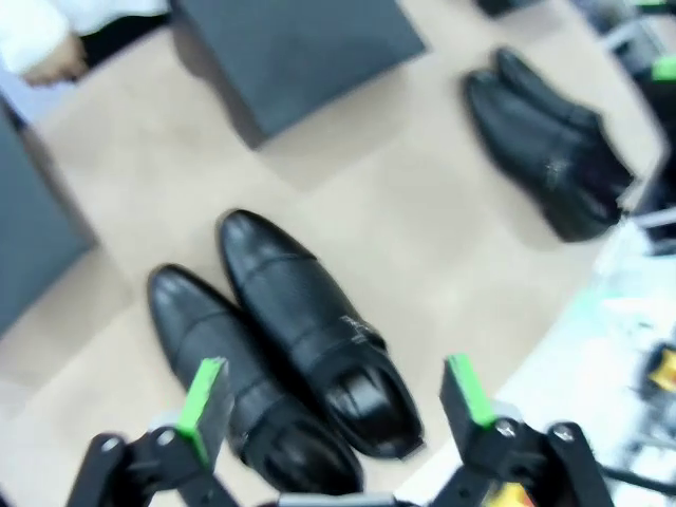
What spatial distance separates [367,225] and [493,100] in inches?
8.83

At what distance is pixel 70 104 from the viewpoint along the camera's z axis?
1.092ft

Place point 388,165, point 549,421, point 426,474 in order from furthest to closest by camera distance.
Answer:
1. point 549,421
2. point 426,474
3. point 388,165

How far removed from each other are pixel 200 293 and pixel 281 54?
0.741ft

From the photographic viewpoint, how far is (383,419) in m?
0.287

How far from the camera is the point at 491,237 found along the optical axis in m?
0.431

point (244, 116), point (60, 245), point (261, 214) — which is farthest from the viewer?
point (261, 214)

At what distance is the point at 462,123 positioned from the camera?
0.441 m

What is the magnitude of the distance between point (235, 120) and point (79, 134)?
17.8cm

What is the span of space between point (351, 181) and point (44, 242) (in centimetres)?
30.3

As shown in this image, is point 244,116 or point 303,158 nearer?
point 244,116

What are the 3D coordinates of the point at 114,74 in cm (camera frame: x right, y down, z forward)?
(-25.4, -21.1, 34.9)

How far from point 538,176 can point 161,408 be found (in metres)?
0.485

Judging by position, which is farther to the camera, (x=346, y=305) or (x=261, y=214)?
(x=261, y=214)

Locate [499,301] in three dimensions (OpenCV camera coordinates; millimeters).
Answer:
(191, 50, 424)

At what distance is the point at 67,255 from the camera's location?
0.859 feet

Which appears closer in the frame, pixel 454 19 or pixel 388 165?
pixel 388 165

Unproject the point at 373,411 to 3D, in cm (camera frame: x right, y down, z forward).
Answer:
(2.8, 11.9, 28.4)

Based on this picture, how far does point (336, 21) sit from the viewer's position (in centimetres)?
33.0

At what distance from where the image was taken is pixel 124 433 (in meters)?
0.309

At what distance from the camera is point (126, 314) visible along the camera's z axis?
0.327 meters

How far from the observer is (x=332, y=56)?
33.1 centimetres

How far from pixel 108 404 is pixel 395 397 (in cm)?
27.3
